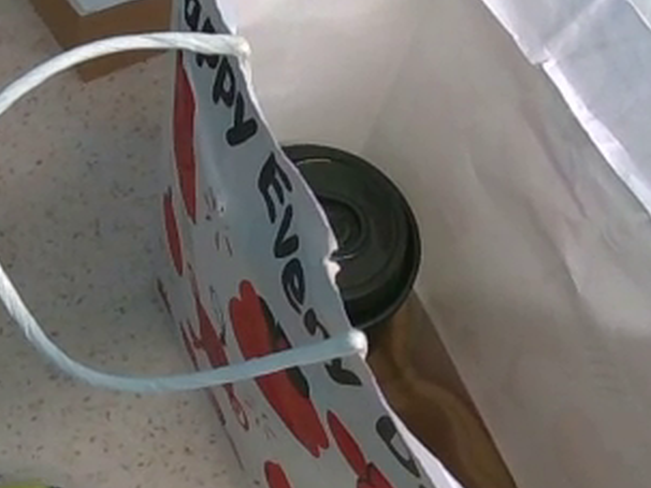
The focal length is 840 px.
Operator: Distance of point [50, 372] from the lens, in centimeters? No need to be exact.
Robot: Close to 42 centimeters.
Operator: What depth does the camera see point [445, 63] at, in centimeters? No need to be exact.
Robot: Close to 33 centimeters.
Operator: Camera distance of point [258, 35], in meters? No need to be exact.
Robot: 0.31 meters or so.
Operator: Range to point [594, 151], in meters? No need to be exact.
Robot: 0.27 meters from the camera.
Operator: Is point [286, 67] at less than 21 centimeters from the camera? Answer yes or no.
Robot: no
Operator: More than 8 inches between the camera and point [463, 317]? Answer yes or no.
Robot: yes
